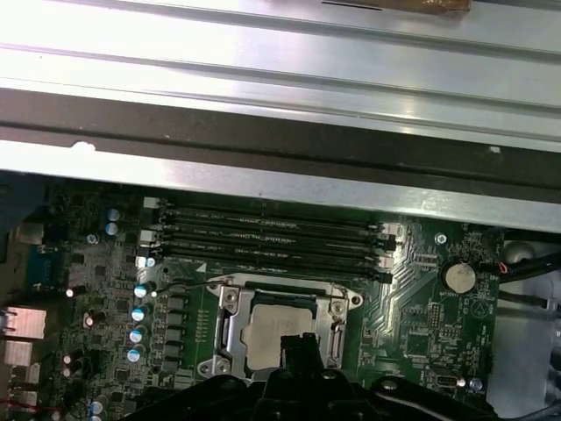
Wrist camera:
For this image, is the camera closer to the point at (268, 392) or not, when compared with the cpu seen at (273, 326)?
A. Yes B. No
A
